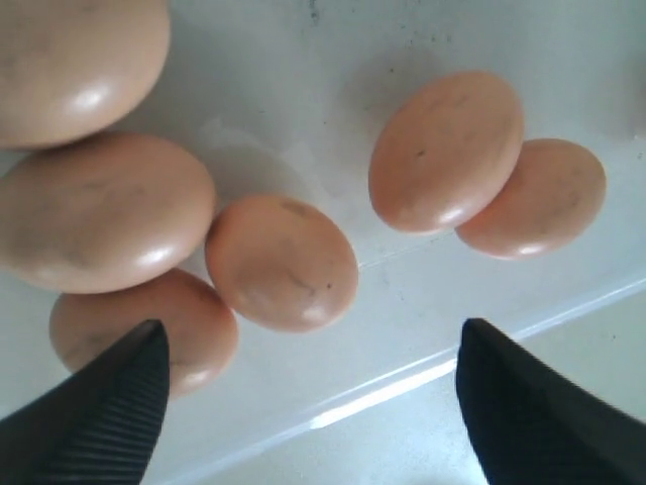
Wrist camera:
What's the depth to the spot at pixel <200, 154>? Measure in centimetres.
16.6 centimetres

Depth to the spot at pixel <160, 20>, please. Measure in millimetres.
117 millimetres

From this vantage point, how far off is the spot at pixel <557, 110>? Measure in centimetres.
20.9 centimetres

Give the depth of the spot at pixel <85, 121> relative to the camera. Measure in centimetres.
11.3 centimetres

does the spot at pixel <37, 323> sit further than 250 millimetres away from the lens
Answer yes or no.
no

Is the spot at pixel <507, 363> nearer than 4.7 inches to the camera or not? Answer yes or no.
yes

